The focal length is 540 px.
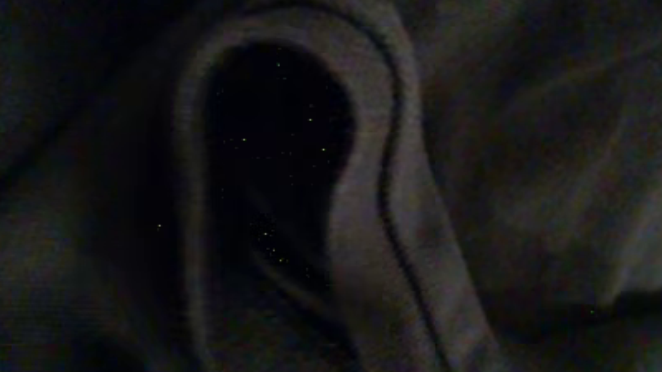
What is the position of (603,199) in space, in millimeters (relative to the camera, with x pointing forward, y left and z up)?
(163, -83, -4)

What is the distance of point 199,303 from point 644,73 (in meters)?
0.14

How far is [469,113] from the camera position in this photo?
0.13m

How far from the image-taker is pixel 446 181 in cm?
13.1

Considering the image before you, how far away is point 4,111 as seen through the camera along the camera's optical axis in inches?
3.34

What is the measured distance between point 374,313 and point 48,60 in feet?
0.23

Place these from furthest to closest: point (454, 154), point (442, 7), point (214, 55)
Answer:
point (454, 154)
point (442, 7)
point (214, 55)

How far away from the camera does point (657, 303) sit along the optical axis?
19.0 cm

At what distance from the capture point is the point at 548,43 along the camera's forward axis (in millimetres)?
128

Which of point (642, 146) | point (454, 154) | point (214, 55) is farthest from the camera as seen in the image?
point (642, 146)

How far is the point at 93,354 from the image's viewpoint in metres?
0.10

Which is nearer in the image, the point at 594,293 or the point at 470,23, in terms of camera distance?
the point at 470,23

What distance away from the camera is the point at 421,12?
0.11 m

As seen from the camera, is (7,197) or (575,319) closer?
(7,197)

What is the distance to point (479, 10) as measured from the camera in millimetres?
114

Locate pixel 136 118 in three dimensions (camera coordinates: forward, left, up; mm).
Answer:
(89, 32, 11)

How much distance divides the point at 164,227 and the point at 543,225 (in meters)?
0.11

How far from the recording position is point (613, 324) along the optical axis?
0.578ft

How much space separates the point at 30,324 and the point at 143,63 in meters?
0.05

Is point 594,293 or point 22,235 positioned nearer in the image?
point 22,235

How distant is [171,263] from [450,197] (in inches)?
2.74

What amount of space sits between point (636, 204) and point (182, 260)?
0.476 ft

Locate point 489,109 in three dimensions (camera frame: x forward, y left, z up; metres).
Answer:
(0.130, -0.038, 0.018)
